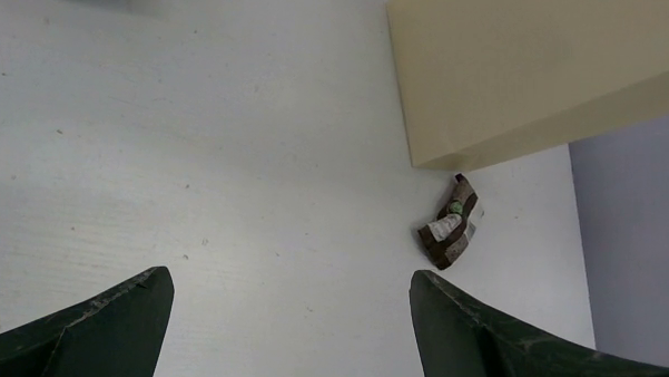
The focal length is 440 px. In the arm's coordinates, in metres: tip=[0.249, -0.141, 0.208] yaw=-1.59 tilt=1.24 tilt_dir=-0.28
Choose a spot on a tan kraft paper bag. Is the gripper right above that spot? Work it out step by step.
Tan kraft paper bag: at (527, 55)
Spot straight below the gripper: (132, 313)
Gap right in the image ~ 0.276 m
Gap up in the image ~ 0.232 m
Image right, in the arm's axes = (cos(yaw), sin(yaw)) = (cos(-1.59), sin(-1.59)) = (-0.019, -1.000)
Image up, in the arm's axes = (-sin(yaw), cos(yaw)) = (1.000, -0.019)
Move = gap right * image right + gap up * image up = 0.276 * (-0.019, -1.000) + 0.232 * (1.000, -0.019) = (0.227, -0.280) m
Target = tip + move = (0.249, -0.141) + (0.227, -0.280) = (0.476, -0.421) m
Length of the move = sqrt(0.227**2 + (-0.280)**2) = 0.360 m
Lined up (within 0.02 m)? 0.360 >= 0.02, so no
